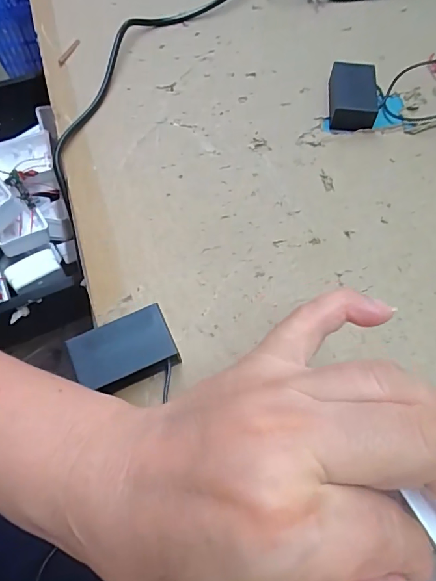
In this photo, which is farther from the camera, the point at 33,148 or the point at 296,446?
the point at 33,148

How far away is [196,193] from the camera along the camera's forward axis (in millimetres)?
270

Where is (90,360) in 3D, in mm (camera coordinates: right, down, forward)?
(-59, 33, 203)

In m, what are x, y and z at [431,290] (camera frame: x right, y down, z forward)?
(0.116, 0.000, 0.238)

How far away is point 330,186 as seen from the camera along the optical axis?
0.273 metres

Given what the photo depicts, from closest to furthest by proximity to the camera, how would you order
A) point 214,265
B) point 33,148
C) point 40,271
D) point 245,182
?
point 214,265
point 245,182
point 40,271
point 33,148

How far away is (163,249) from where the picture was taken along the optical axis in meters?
0.253

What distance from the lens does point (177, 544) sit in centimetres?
11.4

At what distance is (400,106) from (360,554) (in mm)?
294

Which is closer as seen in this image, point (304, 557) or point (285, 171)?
point (304, 557)

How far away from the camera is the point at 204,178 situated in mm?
277

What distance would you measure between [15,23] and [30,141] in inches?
46.15

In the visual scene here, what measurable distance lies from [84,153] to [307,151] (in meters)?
0.147

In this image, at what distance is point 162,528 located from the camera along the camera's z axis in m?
0.119

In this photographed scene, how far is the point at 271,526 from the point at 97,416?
7.9 cm

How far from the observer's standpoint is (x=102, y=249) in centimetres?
25.5

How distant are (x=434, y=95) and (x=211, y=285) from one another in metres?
0.222

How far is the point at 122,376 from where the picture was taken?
0.199m

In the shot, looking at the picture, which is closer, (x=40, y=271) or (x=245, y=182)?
(x=245, y=182)

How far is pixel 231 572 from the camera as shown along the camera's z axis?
0.106 m

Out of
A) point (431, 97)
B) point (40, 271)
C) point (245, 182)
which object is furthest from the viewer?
point (40, 271)

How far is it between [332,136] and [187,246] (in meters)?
0.131

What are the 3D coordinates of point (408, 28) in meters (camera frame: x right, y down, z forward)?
(0.152, -0.208, 0.347)
